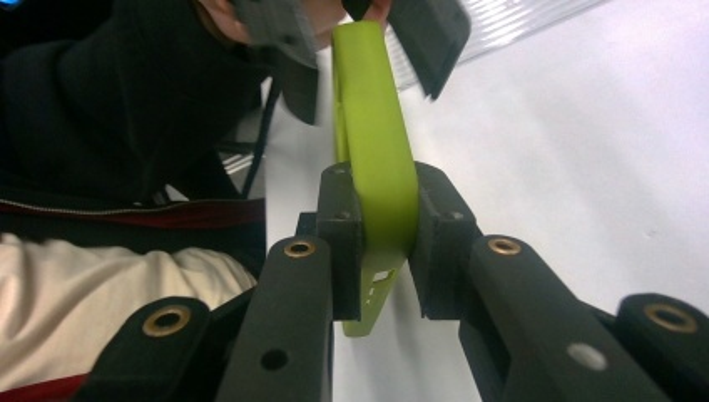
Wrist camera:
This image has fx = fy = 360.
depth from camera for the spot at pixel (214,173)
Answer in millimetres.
Maybe 480 millimeters.

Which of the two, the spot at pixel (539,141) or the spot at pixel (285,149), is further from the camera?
Looks like the spot at pixel (285,149).

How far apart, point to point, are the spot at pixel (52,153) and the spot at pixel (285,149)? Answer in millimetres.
About 203 millimeters.

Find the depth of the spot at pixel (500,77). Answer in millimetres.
296 millimeters or so.

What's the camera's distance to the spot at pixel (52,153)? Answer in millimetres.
Somewhere near 319 millimeters.

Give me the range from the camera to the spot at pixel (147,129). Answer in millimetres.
About 298 millimeters.

